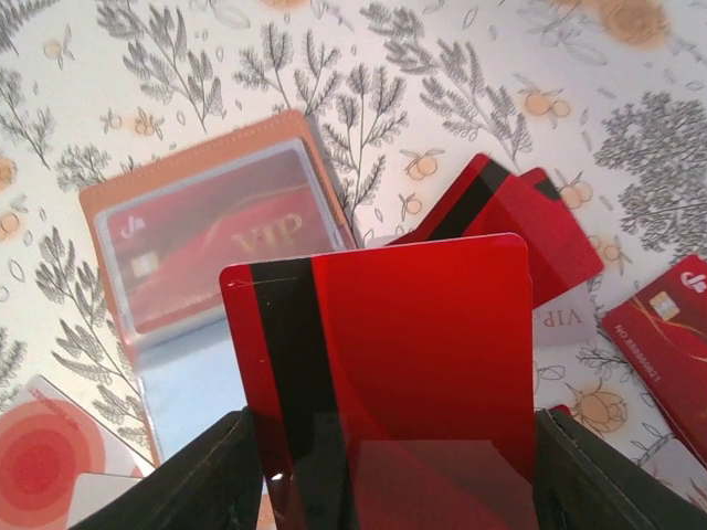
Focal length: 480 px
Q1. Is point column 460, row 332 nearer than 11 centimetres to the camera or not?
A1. yes

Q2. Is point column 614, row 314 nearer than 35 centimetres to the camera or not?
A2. yes

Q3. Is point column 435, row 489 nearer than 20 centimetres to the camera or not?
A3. yes

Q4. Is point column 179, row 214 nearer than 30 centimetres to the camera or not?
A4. yes

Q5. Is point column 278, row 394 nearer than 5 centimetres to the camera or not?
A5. no

